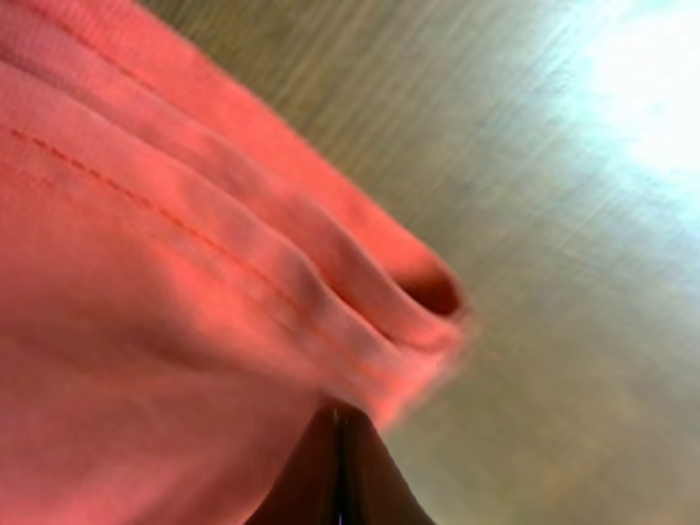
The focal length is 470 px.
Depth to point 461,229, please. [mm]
~92mm
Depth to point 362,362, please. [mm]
~98mm
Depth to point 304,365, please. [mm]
~97mm
